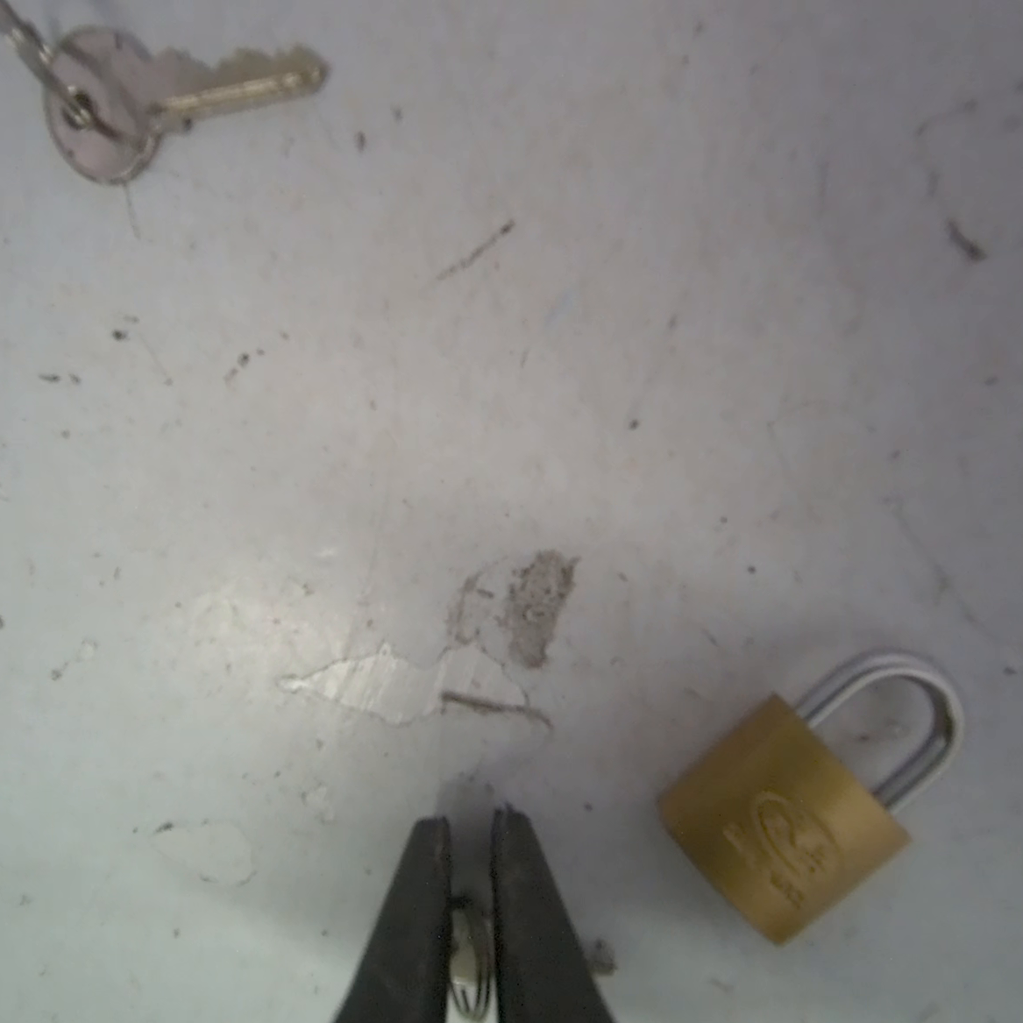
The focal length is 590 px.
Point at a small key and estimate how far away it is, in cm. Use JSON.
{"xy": [144, 93], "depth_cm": 8.9}
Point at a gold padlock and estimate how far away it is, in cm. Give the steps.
Position in the image: (775, 820)
Endpoints: (708, 879), (948, 679)
Span in the image = √((948 - 708)² + (879 - 679)²) = 312 px
True span ≈ 4.4 cm
Distance from the camera = focal length × true span / span in the image = 590 × 4.4 / 312 = 8.3 cm
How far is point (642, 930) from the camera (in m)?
0.10
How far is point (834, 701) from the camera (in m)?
0.09
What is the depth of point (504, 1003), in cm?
7.5
